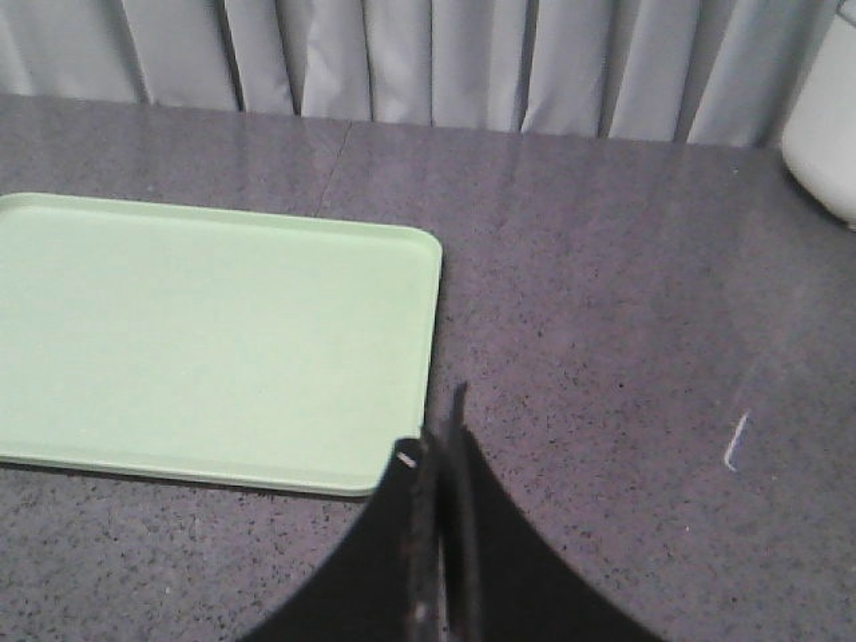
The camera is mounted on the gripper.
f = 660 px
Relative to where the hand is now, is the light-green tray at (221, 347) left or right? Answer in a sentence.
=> In this image, the light-green tray sits on the gripper's left.
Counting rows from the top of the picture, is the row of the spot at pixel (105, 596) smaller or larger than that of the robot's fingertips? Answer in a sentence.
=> The row number is larger for the spot at pixel (105, 596).
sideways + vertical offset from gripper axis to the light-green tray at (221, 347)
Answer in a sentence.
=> The alignment correction needed for the light-green tray at (221, 347) in the end effector's frame is 137 mm left and 105 mm down.
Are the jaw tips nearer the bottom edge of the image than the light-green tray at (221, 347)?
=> Yes.
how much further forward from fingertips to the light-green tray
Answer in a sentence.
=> The approach depth from the fingertips to the light-green tray is about 294 mm.
